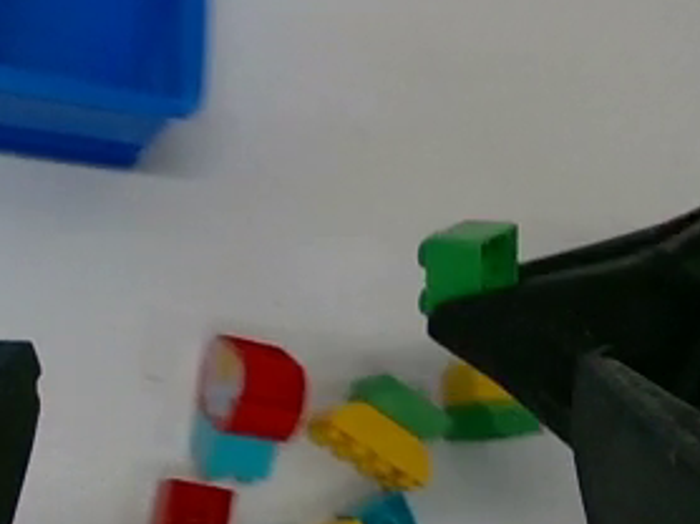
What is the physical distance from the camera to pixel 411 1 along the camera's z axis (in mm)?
609

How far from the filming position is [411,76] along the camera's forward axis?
595 mm

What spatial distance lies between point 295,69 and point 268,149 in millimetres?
54

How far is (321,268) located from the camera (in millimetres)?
533

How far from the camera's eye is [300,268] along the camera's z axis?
52.7 cm

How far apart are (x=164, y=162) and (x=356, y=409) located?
0.517 ft

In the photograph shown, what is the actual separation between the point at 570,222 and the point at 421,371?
0.505 ft

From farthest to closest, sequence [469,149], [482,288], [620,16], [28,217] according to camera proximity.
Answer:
[620,16] > [469,149] > [28,217] > [482,288]

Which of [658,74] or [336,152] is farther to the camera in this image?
[658,74]

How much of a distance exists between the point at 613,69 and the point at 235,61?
0.28 metres

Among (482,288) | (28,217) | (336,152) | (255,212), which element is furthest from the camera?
(336,152)

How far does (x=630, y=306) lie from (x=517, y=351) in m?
0.04

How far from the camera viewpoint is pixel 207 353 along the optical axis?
488 millimetres

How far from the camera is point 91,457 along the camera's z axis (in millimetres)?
451

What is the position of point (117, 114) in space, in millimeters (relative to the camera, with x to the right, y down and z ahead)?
(-99, -62, 417)

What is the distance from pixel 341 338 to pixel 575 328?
0.25 meters

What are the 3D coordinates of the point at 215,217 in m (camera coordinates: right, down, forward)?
(-0.070, -0.023, 0.510)

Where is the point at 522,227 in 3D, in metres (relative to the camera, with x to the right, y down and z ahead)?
(0.105, -0.021, 0.608)

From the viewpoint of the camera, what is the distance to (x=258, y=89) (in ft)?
1.77

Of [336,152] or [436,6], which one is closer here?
[336,152]

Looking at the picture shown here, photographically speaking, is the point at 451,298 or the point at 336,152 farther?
the point at 336,152

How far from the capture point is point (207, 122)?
521 mm

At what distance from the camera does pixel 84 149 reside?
0.47 m
